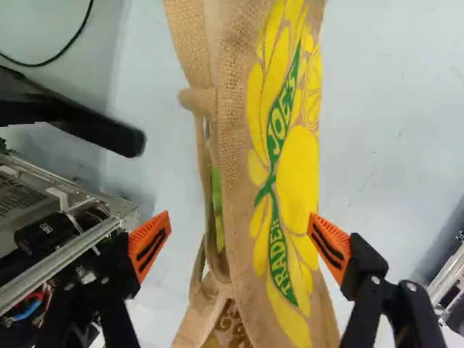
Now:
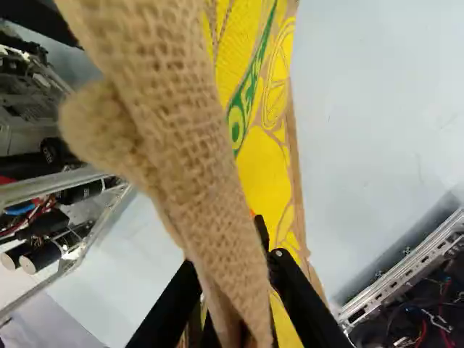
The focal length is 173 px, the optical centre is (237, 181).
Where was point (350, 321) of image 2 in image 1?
[444, 306]
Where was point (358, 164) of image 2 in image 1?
[380, 110]
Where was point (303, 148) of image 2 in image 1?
hidden
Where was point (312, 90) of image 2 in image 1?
hidden
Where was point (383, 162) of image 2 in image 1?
[414, 93]
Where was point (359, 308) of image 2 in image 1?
[450, 285]
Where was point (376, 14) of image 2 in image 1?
out of view
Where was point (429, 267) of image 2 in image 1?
out of view
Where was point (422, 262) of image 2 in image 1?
out of view
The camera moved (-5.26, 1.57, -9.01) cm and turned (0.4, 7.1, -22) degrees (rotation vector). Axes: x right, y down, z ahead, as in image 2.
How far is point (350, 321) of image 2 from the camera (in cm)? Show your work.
Same point in image 1: (444, 306)
Lens distortion: too large to triangulate
Estimated depth ≈ 48.6 cm
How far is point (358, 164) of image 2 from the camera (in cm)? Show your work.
Same point in image 1: (380, 110)
Lens distortion: small
Corrected for the turn = (380, 110) rotated by (-0.4, -7.1, 22) degrees = (361, 167)
Shift in x = 361 − 358 = 3 px, too small to triangulate
Estimated depth ≈ 45.7 cm
